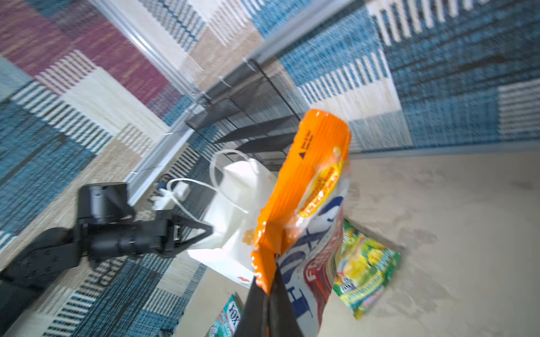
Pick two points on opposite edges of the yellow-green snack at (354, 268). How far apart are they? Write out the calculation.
Physical span ~ 12.2 cm
Endpoints: (338, 295), (373, 239)
Span in the image = sqrt((373 - 338)**2 + (295 - 239)**2) = 66 px
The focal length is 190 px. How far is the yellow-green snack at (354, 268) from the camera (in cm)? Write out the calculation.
Depth = focal length * physical span / span in the image = 190 * 12.2 / 66 = 35.1 cm
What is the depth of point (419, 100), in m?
0.40
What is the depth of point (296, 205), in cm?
8.7
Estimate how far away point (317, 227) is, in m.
0.10
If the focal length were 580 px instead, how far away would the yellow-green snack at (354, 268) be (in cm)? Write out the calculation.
Depth = focal length * physical span / span in the image = 580 * 12.2 / 66 = 107.2 cm
